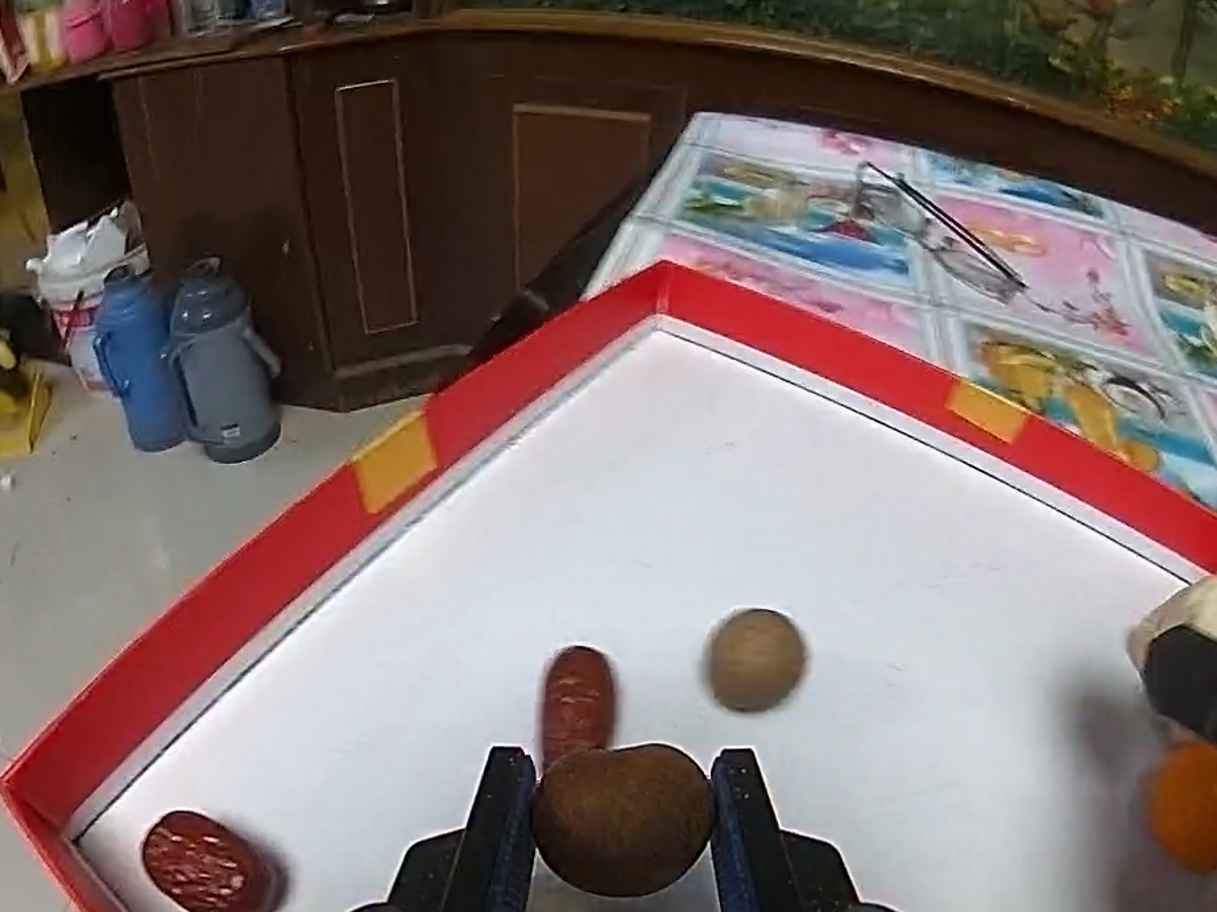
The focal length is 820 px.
**Does a band rising from the image's bottom edge touch the dark brown round fruit @ (621, 820) before it touches the tan round fruit @ (753, 662)?**
yes

**Reading the photo as a north-up map, which of the tan round fruit @ (753, 662) or the dark brown round fruit @ (621, 820) would you reach first when walking in from its southern edge?**
the dark brown round fruit

**A helper must lay a rope straight from the camera to one object. Which requires the longest rope, the tan round fruit @ (753, 662) or the dark brown round fruit @ (621, 820)?**
the tan round fruit

